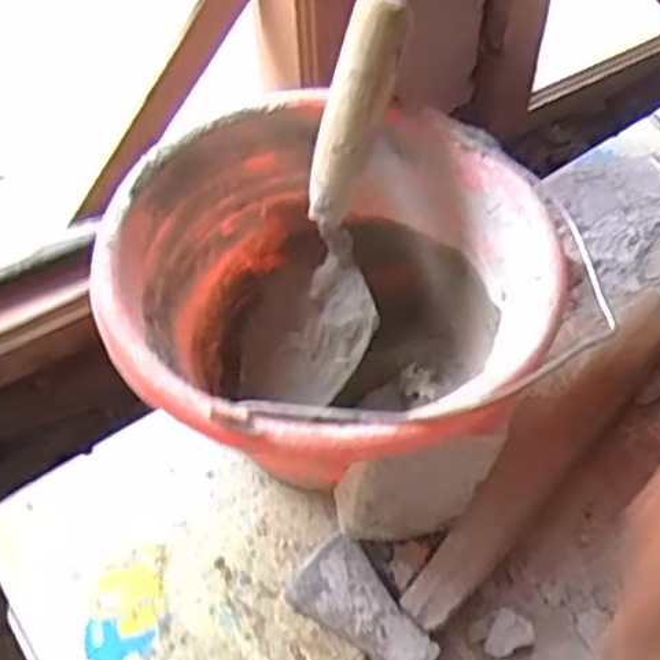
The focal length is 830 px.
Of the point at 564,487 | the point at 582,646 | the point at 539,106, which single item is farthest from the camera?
the point at 539,106

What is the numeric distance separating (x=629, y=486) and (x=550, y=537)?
68 millimetres

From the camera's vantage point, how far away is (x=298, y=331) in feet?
1.83

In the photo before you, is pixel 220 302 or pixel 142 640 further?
pixel 220 302

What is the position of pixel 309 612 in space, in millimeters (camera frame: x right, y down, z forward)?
(-12, 168, 492)

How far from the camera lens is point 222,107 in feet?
2.21

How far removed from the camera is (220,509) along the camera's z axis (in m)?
0.53

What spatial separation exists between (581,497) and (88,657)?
1.042ft

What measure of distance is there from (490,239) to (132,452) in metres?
0.28

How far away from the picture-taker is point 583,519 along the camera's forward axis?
51.9 cm

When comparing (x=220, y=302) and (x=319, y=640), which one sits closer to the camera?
(x=319, y=640)

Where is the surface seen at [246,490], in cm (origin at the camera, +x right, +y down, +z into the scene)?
(-5.5, 10.5, 54.0)

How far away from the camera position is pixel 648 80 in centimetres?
83.9

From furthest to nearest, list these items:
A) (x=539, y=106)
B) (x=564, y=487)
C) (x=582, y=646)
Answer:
(x=539, y=106), (x=564, y=487), (x=582, y=646)

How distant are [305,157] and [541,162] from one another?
1.222 feet

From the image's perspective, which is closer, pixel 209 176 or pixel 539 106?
pixel 209 176

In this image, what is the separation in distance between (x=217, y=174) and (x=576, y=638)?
0.35 m

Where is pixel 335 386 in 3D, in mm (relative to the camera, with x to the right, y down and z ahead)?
(4, 36, 527)

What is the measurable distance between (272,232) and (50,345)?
218 mm

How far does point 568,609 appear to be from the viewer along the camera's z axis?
19.32 inches

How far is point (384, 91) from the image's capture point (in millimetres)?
470

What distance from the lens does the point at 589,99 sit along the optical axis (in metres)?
0.81

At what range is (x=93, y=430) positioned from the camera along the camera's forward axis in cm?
76.7
